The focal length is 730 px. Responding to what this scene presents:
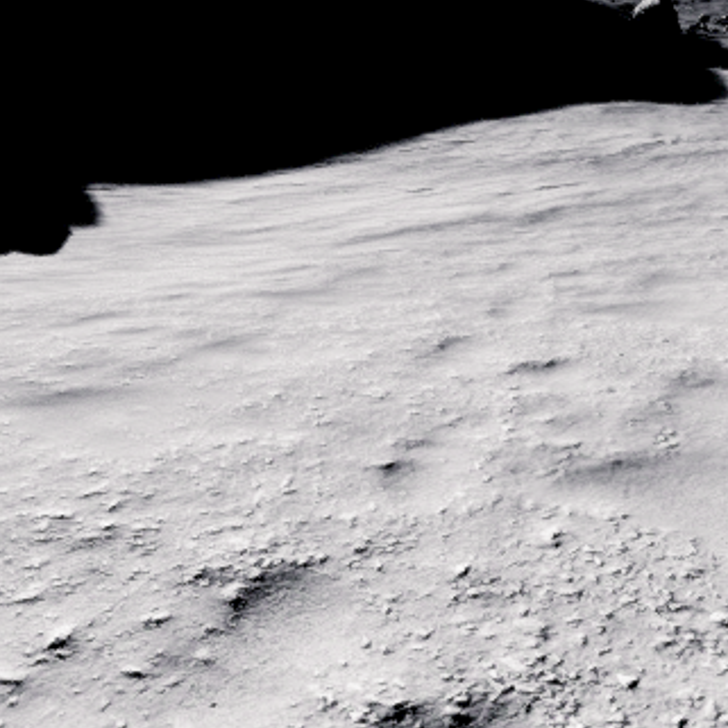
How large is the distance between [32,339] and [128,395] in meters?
2.23

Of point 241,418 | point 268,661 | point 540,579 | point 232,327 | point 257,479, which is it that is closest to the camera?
point 268,661

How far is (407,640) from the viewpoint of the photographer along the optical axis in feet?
9.81

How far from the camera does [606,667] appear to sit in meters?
2.82

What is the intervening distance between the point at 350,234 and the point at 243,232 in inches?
101

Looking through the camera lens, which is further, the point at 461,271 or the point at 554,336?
the point at 461,271

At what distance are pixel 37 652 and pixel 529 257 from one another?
31.9 feet

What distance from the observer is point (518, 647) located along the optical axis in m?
2.94

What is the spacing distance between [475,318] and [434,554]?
4.66 m

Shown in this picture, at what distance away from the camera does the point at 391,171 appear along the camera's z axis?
23.3 meters

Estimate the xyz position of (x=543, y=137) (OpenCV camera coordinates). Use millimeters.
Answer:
(6814, -8675, 27383)

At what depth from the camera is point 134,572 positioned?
3420mm

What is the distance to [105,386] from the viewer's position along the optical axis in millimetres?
5909

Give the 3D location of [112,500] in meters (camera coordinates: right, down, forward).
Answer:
(-1.42, 0.76, 4.12)

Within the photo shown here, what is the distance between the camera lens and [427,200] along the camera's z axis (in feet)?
58.9

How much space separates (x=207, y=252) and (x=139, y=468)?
9.42 metres

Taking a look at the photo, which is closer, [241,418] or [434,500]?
[434,500]

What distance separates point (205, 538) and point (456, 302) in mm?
5534

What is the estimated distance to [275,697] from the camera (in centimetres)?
270

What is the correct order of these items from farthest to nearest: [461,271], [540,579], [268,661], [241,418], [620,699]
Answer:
[461,271]
[241,418]
[540,579]
[268,661]
[620,699]

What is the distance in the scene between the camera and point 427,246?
1285 cm

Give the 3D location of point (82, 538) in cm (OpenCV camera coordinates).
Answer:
(-143, 88, 370)

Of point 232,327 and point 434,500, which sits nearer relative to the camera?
point 434,500
